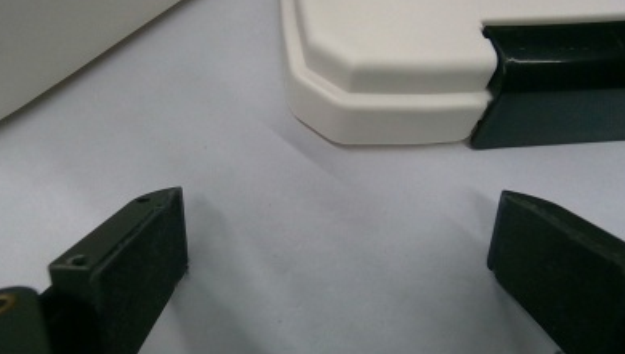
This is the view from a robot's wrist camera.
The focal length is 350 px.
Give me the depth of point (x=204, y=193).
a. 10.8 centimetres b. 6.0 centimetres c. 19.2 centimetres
a

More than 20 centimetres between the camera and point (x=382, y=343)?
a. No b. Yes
a

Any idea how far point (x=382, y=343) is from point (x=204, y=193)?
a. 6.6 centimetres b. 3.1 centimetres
a

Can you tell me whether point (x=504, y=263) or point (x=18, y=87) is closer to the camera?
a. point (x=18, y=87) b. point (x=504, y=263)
b

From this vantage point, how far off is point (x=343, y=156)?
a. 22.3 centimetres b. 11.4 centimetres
b

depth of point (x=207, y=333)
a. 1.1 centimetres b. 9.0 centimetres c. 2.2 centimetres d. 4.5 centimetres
b

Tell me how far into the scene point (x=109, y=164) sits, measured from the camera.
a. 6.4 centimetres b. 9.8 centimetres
b

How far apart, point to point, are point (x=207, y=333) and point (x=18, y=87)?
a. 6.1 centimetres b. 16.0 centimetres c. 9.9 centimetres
c

